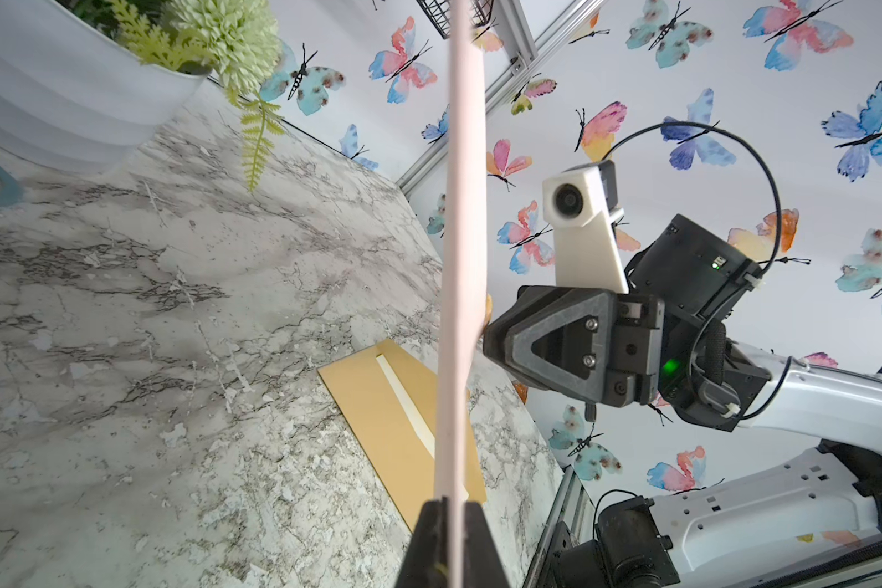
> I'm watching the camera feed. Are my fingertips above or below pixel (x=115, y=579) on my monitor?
Above.
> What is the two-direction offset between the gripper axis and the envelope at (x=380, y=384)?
Left 7.5 cm and down 18.2 cm.
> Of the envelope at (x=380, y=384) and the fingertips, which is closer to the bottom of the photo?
The fingertips.
